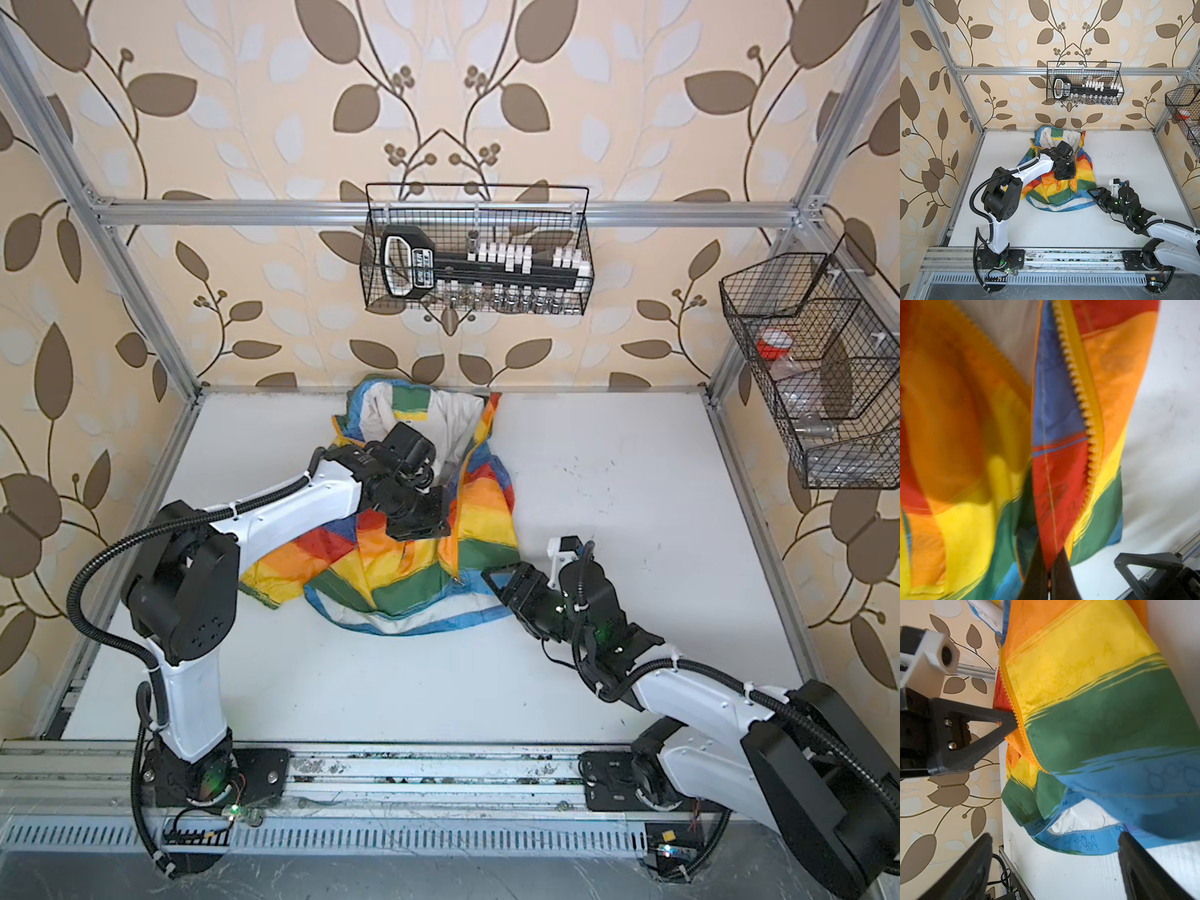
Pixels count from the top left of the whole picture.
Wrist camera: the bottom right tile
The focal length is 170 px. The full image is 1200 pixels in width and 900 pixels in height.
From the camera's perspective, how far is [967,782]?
710mm

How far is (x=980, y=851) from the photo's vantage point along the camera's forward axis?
3.23 inches

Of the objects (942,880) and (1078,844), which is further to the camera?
(1078,844)

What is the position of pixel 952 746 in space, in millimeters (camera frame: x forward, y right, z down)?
(172, -97, -3)

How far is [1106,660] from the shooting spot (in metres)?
0.106

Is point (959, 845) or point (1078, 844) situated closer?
point (1078, 844)

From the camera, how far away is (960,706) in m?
0.176

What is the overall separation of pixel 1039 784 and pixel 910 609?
0.647 m

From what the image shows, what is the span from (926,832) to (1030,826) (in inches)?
22.14

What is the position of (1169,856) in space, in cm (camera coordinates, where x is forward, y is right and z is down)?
(12.2, 8.8, 7.3)

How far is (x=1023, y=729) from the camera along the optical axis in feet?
0.512

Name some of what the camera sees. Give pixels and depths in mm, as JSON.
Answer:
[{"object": "blue hem", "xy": [1082, 844], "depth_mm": 194}]

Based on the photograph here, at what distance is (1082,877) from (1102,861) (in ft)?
0.174

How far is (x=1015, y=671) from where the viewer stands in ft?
0.514

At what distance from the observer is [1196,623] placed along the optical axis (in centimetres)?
9.4

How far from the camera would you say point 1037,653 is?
140mm

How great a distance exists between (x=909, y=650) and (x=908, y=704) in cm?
7.0

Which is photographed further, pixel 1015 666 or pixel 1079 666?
pixel 1015 666
